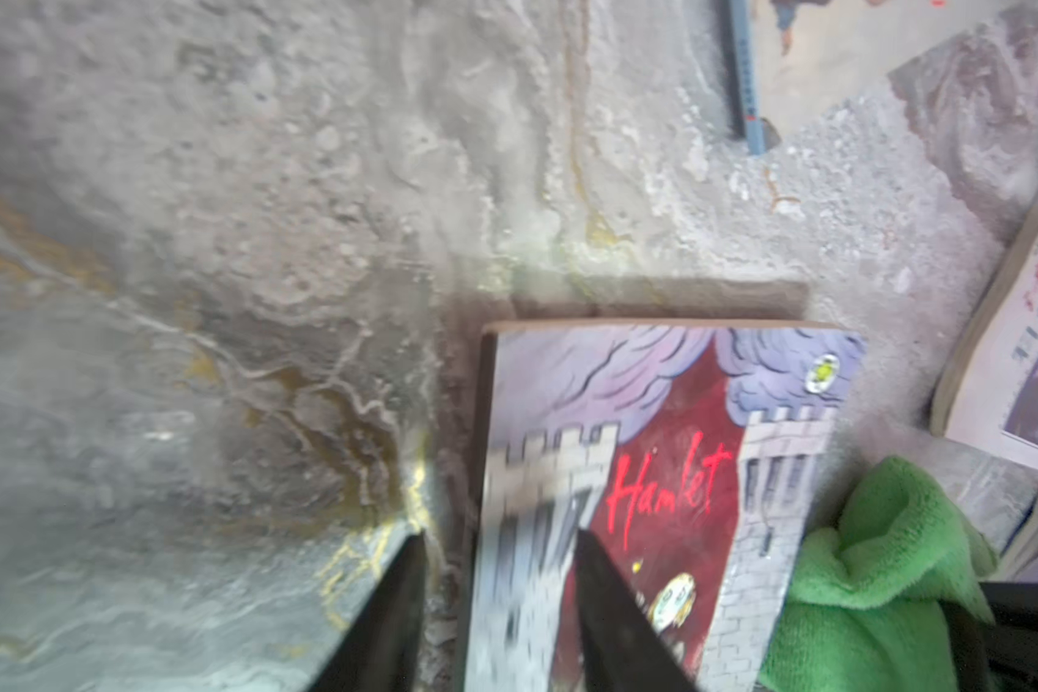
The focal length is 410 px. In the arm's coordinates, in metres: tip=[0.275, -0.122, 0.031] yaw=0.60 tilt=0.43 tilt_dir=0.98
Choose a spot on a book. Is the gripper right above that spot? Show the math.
Book: pixel (655, 430)
Spot straight below the gripper: (488, 523)
Gap right in the image ≈ 0.048 m
Gap up in the image ≈ 0.014 m
Image right, in the arm's axes = (cos(yaw), sin(yaw)) = (cos(0.60), sin(0.60)) = (0.825, 0.565)
Image up, in the arm's axes = (-sin(yaw), cos(yaw)) = (-0.565, 0.825)
Move = gap right × image right + gap up × image up = 0.048 × (0.825, 0.565) + 0.014 × (-0.565, 0.825) = (0.032, 0.039) m
Target = tip + move = (0.275, -0.122) + (0.032, 0.039) = (0.307, -0.083) m
Length of the move = √(0.032² + 0.039²) = 0.050 m
Lined up (within 0.02 m)? 0.050 ≥ 0.02, so no
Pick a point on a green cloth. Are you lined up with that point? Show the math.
Green cloth: pixel (903, 555)
Spot straight below the gripper: (488, 523)
Gap right in the image ≈ 0.171 m
Gap up in the image ≈ -0.060 m
Image right, in the arm's axes = (cos(yaw), sin(yaw)) = (cos(0.60), sin(0.60)) = (0.825, 0.565)
Image up, in the arm's axes = (-sin(yaw), cos(yaw)) = (-0.565, 0.825)
Move = gap right × image right + gap up × image up = 0.171 × (0.825, 0.565) + (-0.060) × (-0.565, 0.825) = (0.175, 0.047) m
Target = tip + move = (0.275, -0.122) + (0.175, 0.047) = (0.450, -0.075) m
Length of the move = √(0.175² + 0.047²) = 0.181 m
Lined up (within 0.02 m)? 0.181 ≥ 0.02, so no
